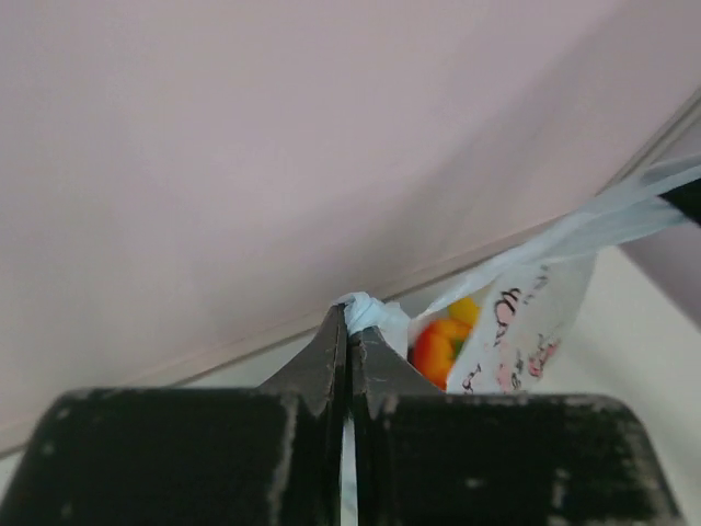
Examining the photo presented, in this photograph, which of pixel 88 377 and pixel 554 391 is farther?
pixel 554 391

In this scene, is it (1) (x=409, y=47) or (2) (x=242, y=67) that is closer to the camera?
(2) (x=242, y=67)

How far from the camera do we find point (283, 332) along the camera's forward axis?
1.857 feet

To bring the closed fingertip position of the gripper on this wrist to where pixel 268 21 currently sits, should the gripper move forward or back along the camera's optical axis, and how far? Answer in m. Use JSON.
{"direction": "forward", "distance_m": 0.082}

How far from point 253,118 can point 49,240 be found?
15.2cm

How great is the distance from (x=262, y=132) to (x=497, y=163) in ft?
1.058

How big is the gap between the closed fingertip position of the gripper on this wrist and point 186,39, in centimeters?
16.9

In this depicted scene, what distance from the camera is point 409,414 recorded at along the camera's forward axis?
0.033m

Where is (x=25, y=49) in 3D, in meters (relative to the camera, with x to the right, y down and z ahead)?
(-0.144, -0.092, 0.187)

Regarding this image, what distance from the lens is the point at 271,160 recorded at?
31.5 centimetres

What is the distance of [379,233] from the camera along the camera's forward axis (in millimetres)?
497

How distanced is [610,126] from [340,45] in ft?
1.661

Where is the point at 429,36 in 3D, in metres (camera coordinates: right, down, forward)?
(0.053, -0.157, 0.298)

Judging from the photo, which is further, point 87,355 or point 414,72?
point 87,355

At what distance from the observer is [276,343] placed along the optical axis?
1.847 ft

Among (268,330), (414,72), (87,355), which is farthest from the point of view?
(268,330)

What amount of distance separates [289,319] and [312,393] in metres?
0.495

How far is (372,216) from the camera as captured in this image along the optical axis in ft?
1.496

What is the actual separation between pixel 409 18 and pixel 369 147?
10.7 cm

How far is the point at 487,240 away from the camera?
72.0 centimetres

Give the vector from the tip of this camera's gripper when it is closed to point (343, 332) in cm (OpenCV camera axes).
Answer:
(-0.1, 0.2, -3.3)

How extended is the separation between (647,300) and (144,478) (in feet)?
2.964

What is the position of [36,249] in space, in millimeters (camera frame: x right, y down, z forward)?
(-203, -7, 271)

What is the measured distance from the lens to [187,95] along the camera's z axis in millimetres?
242

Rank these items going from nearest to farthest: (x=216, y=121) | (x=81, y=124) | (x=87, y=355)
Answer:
(x=81, y=124) → (x=216, y=121) → (x=87, y=355)

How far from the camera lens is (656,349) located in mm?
692

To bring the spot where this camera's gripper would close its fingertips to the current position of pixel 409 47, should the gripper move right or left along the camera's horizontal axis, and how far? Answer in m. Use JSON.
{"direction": "right", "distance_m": 0.040}
